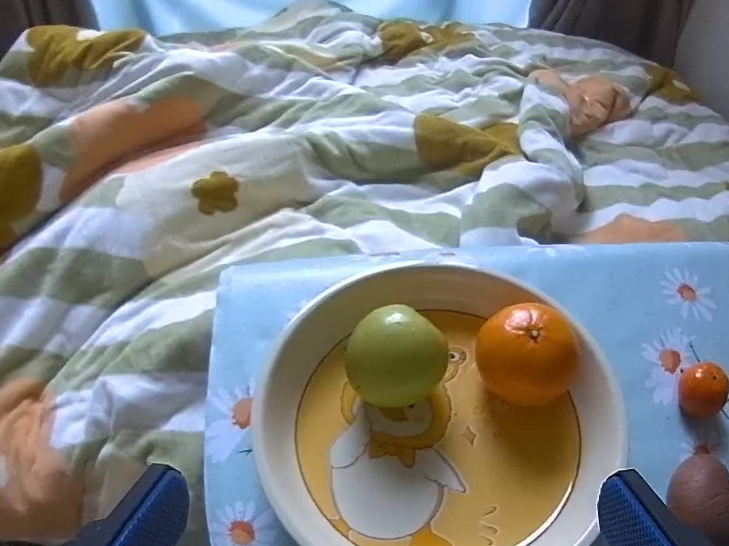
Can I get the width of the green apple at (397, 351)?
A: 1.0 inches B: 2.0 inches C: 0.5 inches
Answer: B
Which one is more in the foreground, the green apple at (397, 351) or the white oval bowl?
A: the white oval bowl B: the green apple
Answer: B
